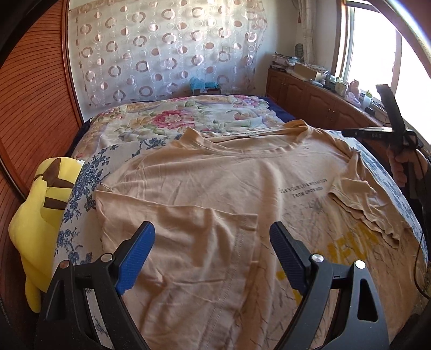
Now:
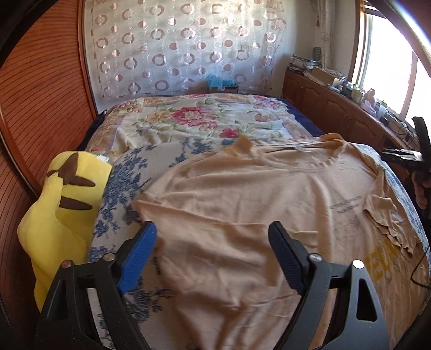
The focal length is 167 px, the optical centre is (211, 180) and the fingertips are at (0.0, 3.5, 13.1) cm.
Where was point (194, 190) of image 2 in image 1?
[141, 179]
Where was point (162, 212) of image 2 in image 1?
[111, 198]
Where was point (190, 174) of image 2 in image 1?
[140, 166]
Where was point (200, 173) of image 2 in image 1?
[148, 164]
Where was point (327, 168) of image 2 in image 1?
[286, 153]
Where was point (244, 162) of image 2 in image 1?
[191, 152]
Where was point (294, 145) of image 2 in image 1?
[249, 133]
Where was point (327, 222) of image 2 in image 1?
[275, 205]
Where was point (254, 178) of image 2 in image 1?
[198, 165]
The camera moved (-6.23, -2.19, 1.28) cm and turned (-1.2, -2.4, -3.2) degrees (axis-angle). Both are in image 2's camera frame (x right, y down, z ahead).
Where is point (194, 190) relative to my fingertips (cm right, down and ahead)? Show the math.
In image 1: (141, 179)
Lens distortion: too large to triangulate
Depth ≈ 19.3 cm
Right of the camera = (x - centre x) × depth / focal length = (194 - 211) × 19.3 / 167 = -2.0 cm
Down from the camera = (y - centre y) × depth / focal length = (190 - 180) × 19.3 / 167 = 1.2 cm
From the fingertips = (right, down, depth) - fingertips = (-2.0, 1.2, 19.3) - (0.0, 3.5, 13.1) = (-2.0, -2.3, 6.2) cm
Would closing now pinch that exact spot? no
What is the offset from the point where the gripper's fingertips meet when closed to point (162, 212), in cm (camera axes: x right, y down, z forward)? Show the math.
In image 1: (111, 198)
Lens distortion: too large to triangulate
Depth ≈ 16.4 cm
Right of the camera ≈ -5.1 cm
Down from the camera ≈ 3.3 cm
From the fingertips = (right, down, depth) - fingertips = (-5.1, 3.3, 16.4) - (0.0, 3.5, 13.1) = (-5.1, -0.2, 3.3) cm
Would closing now pinch that exact spot? no
